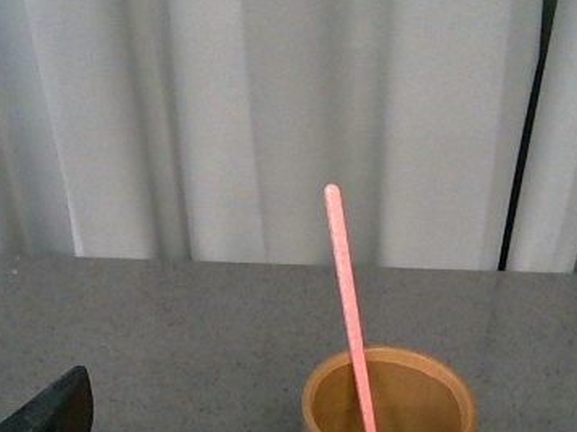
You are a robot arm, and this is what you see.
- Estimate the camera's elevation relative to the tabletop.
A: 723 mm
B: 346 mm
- B
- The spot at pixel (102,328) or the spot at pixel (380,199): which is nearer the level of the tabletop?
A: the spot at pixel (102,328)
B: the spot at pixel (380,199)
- A
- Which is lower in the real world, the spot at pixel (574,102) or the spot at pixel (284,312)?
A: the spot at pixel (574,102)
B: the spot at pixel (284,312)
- B
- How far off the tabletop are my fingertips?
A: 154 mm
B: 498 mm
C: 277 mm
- C
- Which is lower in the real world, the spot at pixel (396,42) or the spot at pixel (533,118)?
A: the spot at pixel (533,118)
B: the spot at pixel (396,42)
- A
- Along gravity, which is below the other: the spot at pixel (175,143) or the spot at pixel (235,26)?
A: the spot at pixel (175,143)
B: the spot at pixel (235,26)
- A
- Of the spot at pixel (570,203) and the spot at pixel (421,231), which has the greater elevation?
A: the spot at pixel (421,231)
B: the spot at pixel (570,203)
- B
